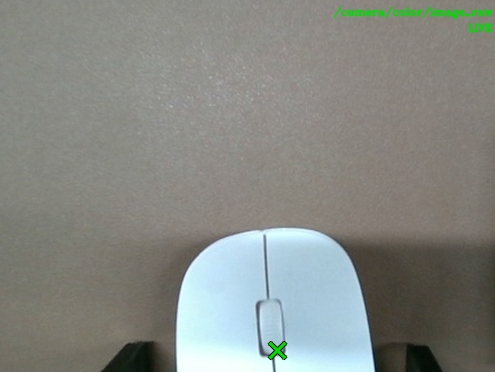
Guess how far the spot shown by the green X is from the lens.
It's about 13.0 cm away.
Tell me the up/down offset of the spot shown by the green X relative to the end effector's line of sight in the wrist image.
Target offset 1.8 cm up.
